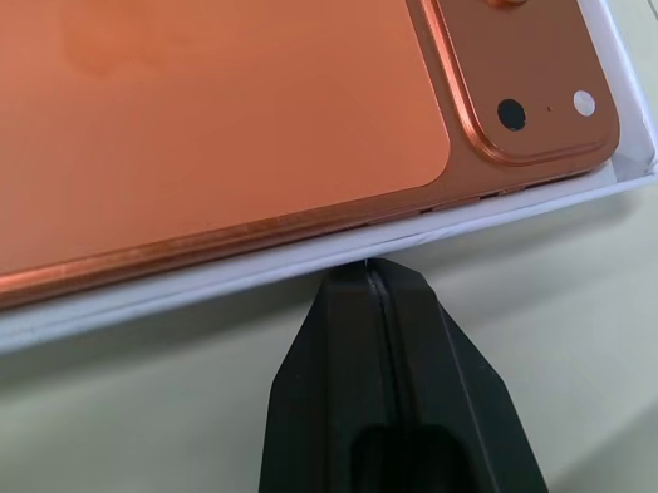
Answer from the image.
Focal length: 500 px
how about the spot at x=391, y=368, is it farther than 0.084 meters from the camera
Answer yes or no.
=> no
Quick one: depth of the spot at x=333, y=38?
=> The camera is 0.09 meters from the spot at x=333, y=38.
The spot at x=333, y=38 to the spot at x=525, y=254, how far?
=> They're about 0.07 meters apart.
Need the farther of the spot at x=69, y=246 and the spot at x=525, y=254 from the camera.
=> The spot at x=525, y=254 is further away.
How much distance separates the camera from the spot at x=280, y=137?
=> About 0.08 meters.
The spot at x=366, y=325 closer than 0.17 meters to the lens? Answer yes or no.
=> yes
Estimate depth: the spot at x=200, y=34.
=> About 0.08 meters.
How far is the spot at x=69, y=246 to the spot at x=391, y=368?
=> Looks like 0.05 meters.
